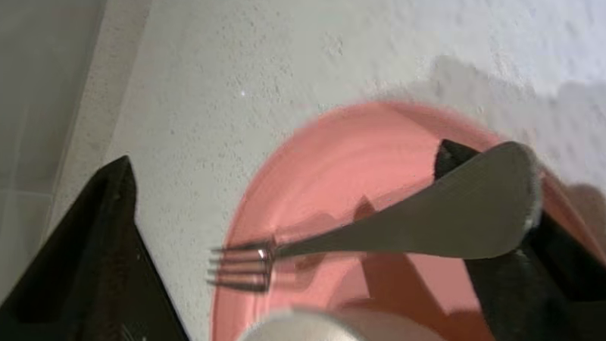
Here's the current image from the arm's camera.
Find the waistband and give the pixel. not in the image
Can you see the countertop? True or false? true
